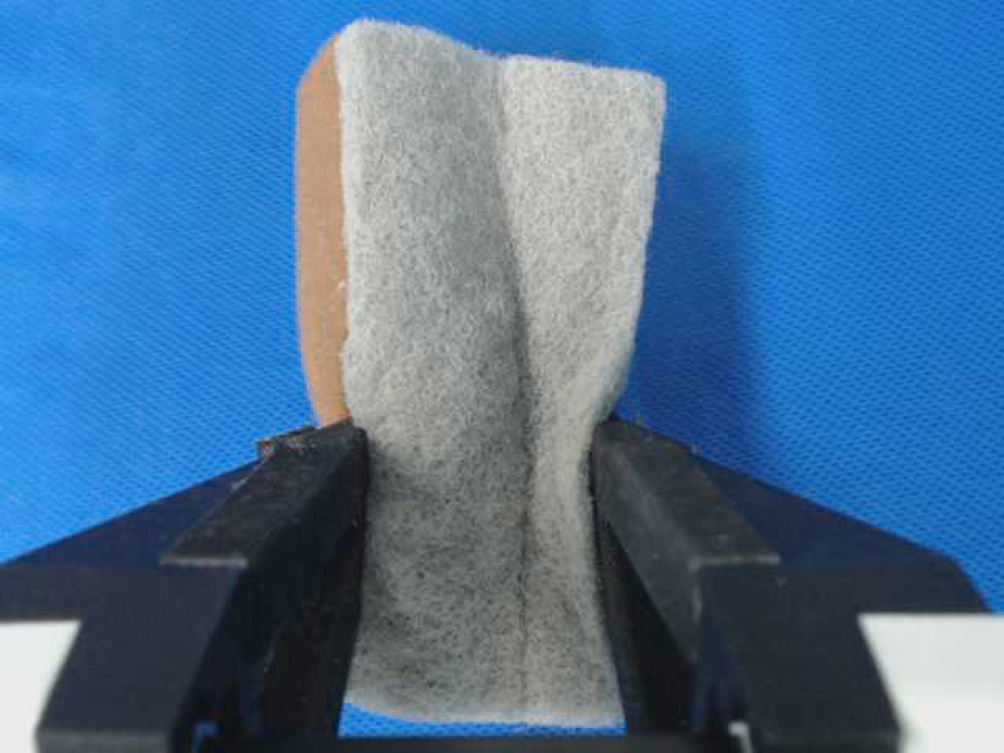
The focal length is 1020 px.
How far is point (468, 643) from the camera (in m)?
0.143
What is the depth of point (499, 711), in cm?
14.6
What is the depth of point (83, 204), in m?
0.197
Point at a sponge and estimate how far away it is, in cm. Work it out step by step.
Pixel: (493, 187)
Opposite edges: (438, 721), (485, 54)
Size in the image = sqrt((485 - 438)^2 + (721 - 54)^2) = 669 px
True size: about 9.4 cm
Depth = focal length * true size / size in the image = 1020 * 9.4 / 669 = 14.3 cm
